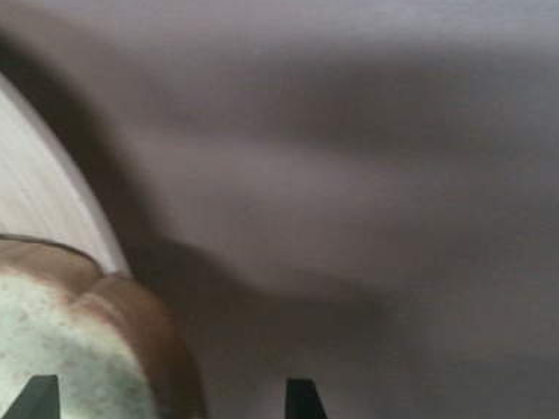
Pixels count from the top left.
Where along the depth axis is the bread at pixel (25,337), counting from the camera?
I'd say 0.171 m.
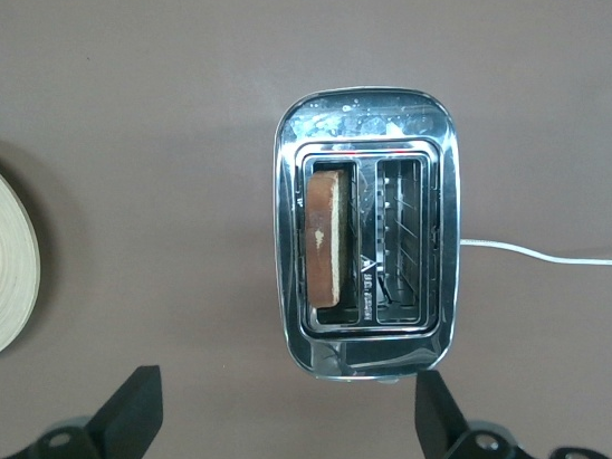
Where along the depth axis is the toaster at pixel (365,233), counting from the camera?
I'd say 0.361 m.
